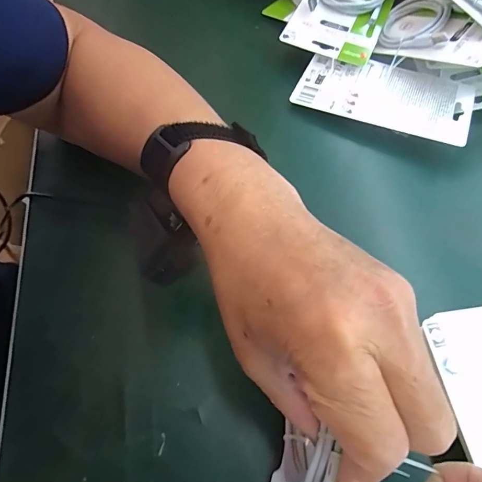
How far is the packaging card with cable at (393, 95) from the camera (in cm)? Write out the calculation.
Edge pixels: (301, 75), (471, 119)
Real size ≈ 19.3 cm
Apparent size = sqrt((471 - 301)^2 + (119 - 75)^2) = 176 px
Focal length ≈ 390 px
Depth = focal length * real size / apparent size = 390 * 19.3 / 176 = 42.8 cm
